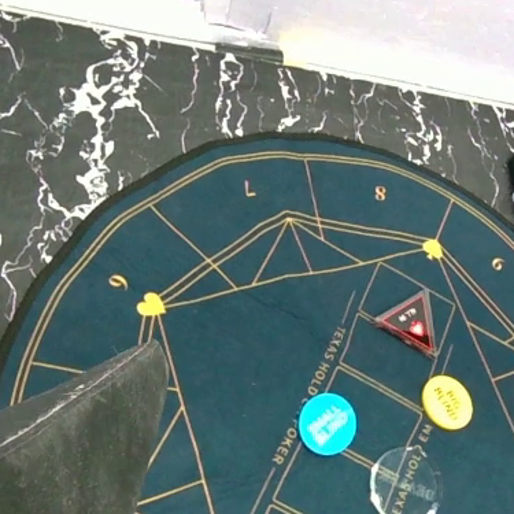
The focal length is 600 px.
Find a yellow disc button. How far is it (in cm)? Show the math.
Location: (447, 402)
Edge pixels: (426, 383), (466, 422)
Span in pixels = √((466 − 426)² + (422 − 383)²) = 56 px
Actual span ≈ 5.1 cm
Depth = focal length × actual span / span in pixels = 600 × 5.1 / 56 = 54.6 cm
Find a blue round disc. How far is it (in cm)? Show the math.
Location: (325, 415)
Edge pixels: (327, 394), (327, 455)
Span in pixels = 455 − 394 = 61 px
Actual span ≈ 5.0 cm
Depth = focal length × actual span / span in pixels = 600 × 5.0 / 61 = 49.2 cm
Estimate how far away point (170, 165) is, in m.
0.55
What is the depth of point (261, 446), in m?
0.47
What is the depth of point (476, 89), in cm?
73.7
